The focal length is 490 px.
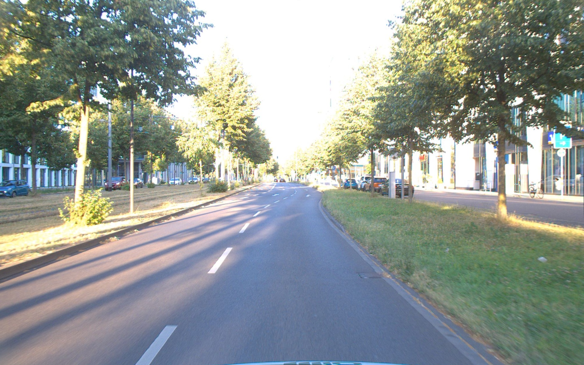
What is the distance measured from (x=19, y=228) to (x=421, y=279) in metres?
11.5

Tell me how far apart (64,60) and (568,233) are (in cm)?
1334

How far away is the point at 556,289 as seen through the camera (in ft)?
20.3

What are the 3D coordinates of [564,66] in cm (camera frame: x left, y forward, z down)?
(-664, 1218, -268)

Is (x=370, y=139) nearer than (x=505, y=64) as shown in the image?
No

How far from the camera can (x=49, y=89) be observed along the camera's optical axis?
33870 mm

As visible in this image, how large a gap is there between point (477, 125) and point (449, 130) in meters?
0.90

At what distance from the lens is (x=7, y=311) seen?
18.6 feet

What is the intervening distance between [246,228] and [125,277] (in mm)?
7473

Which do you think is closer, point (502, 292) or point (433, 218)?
point (502, 292)

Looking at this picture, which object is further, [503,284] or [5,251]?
[5,251]

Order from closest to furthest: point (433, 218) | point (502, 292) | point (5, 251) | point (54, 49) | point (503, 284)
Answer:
point (502, 292)
point (503, 284)
point (5, 251)
point (54, 49)
point (433, 218)

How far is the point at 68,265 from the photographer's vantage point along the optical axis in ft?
28.2

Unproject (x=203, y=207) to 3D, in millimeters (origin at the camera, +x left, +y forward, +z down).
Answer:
(4765, 25084, 1358)

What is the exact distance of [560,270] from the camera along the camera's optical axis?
7135 mm

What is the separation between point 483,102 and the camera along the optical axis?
15.1 m

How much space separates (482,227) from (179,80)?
31.9ft

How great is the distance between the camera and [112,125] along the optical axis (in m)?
50.0

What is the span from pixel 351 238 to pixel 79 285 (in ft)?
24.9

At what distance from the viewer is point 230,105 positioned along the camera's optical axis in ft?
135

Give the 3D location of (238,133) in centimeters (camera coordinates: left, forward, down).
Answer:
(516, 4335, -391)

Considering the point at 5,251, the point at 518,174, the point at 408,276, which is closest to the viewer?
the point at 408,276

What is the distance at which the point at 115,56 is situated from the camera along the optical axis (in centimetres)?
1229
